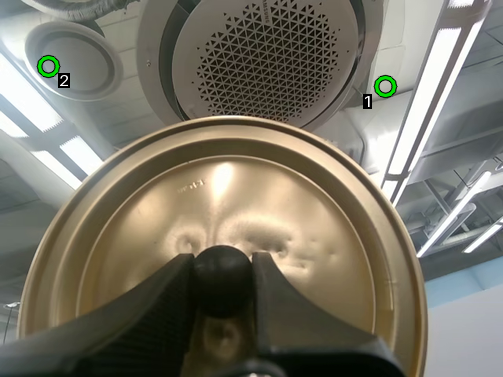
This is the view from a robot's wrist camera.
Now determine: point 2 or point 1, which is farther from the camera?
Point 1.

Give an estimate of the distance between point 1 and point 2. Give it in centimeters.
202 cm.

